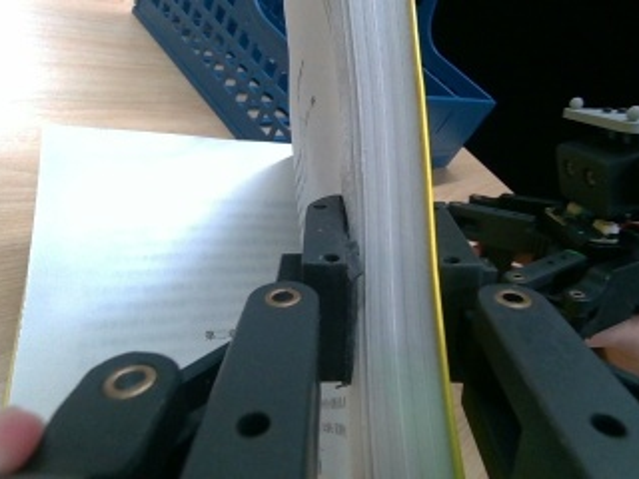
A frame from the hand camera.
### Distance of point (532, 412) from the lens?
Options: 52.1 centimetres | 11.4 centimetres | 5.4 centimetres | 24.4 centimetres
5.4 centimetres

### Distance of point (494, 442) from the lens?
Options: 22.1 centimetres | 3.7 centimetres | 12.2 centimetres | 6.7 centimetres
6.7 centimetres

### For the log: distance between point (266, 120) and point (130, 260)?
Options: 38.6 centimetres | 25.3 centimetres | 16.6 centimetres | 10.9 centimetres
16.6 centimetres

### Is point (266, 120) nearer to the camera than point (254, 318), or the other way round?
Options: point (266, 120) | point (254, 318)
point (254, 318)

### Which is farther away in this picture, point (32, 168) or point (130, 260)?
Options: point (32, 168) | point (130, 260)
point (32, 168)

